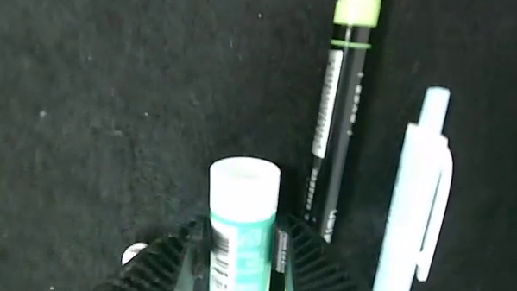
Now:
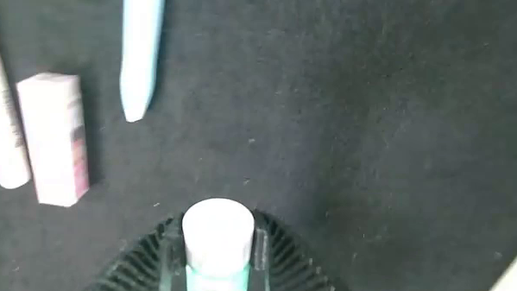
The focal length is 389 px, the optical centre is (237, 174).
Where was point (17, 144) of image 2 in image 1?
out of view
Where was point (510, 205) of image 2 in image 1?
out of view
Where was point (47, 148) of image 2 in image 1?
out of view
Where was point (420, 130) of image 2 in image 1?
out of view
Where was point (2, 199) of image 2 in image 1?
out of view
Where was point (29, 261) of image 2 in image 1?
out of view
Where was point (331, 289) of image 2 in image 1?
on the gripper
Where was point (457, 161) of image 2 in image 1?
out of view
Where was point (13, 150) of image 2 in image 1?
out of view
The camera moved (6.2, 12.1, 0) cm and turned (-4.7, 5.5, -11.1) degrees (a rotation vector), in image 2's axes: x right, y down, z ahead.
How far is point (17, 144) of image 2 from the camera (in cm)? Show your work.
In image 1: out of view, so can't triangulate
Depth by eye ≈ 18.6 cm
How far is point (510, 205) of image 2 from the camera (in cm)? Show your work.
In image 1: out of view, so can't triangulate
Depth by eye ≈ 18.4 cm
